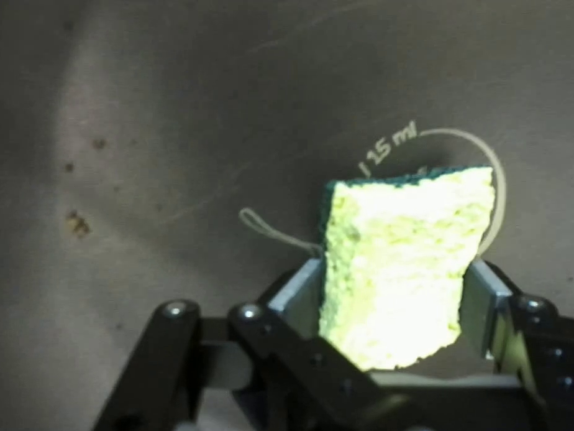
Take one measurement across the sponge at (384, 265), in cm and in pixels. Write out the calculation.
Actual size ~ 4.6 cm
Edges: (325, 262), (465, 271)
Size in pixels = sqrt((465 - 325)**2 + (271 - 262)**2) = 140 px
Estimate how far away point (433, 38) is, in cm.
13.5
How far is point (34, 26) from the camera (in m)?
0.115
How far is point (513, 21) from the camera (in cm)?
13.7
